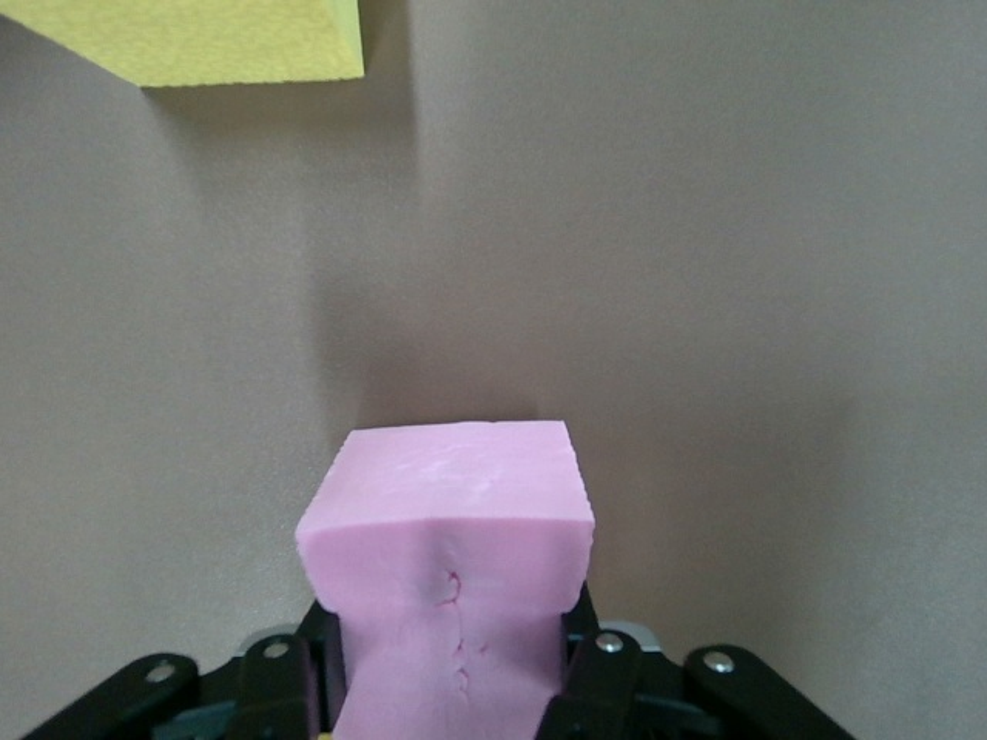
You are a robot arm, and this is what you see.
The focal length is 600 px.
Give the distance from the end effector fingertips to the pink block at (443, 535). In m, please. A rough figure will do. Leave out the unit.

0.06

Across and up/down, how far is the yellow block at (151, 42) from where the TCP is pointing? In m, please. A rough figure will do.

0.06 left, 0.13 up

Need depth of the yellow block at (151, 42) from the camera. In m, please. A rough figure will do. Leave out the unit.

0.13

